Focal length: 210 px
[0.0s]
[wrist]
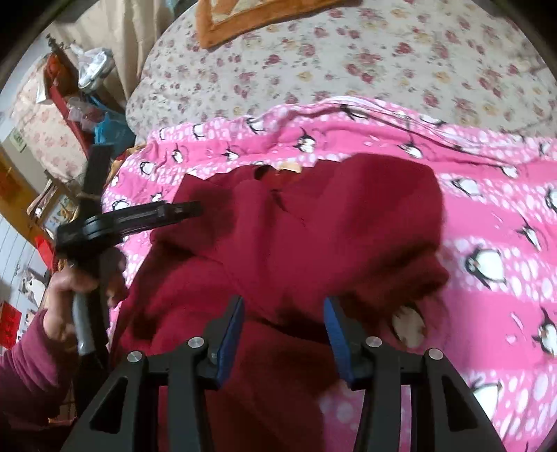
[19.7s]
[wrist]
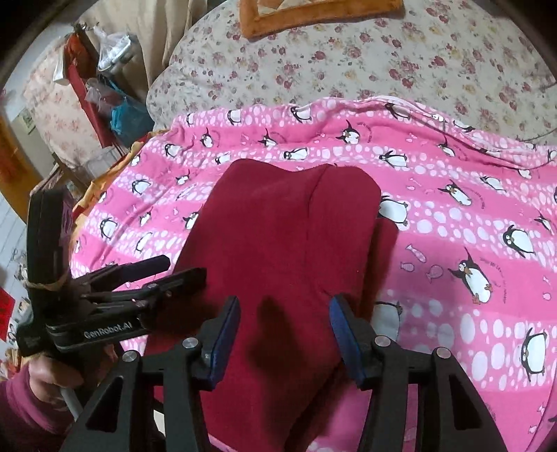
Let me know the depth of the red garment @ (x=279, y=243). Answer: roughly 162 mm
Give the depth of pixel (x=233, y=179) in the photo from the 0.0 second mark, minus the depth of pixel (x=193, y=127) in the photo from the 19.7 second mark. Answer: -167 mm
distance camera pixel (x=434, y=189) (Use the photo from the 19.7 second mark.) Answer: roughly 232 mm
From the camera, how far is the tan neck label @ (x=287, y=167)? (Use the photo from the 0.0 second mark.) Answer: roughly 333 mm
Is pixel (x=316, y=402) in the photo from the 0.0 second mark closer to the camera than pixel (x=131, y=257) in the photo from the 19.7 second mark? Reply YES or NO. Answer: YES
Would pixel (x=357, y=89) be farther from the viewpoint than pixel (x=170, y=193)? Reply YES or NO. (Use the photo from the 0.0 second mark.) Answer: NO
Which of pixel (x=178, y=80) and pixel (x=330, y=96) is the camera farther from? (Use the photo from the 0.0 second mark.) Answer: pixel (x=178, y=80)
